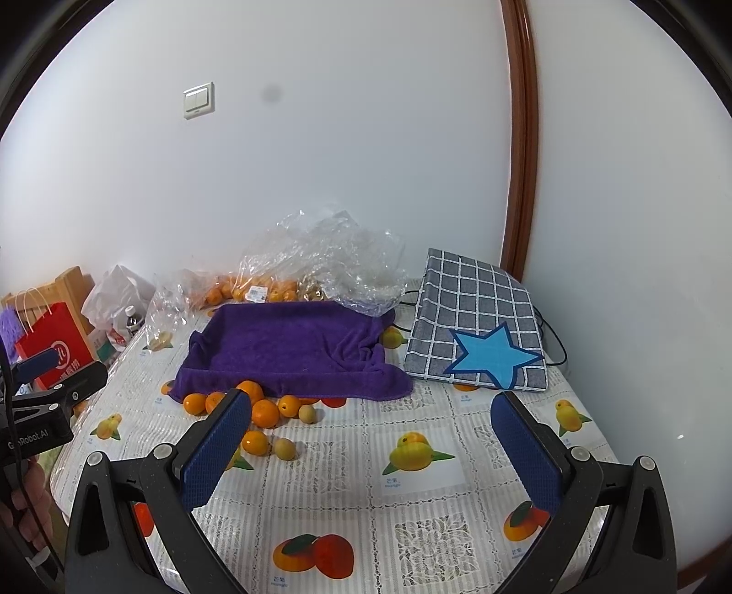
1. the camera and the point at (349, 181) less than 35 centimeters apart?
no
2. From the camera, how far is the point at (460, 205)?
about 66.3 centimeters
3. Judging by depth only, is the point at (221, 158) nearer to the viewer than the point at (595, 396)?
no
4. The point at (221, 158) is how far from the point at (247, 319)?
about 41.2 centimeters
